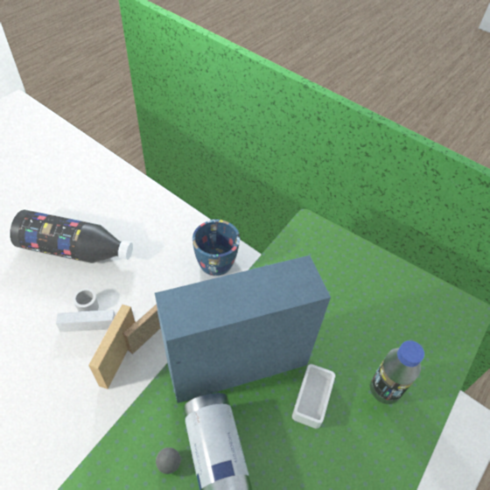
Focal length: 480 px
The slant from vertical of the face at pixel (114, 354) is 0 degrees.
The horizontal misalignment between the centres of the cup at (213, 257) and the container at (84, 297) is 8.7 inches.
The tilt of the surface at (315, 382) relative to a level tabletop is 0 degrees.
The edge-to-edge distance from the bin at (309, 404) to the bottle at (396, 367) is 2.2 inches.
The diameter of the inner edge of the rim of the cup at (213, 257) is 2.7 inches.
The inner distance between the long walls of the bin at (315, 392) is 1.3 inches.
